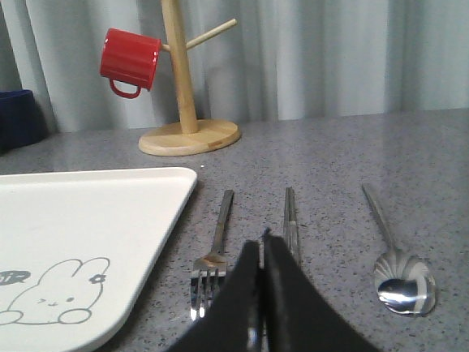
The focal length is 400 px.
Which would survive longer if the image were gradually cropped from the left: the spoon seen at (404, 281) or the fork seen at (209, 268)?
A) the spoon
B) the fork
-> A
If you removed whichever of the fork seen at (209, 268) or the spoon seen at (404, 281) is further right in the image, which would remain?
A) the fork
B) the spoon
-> A
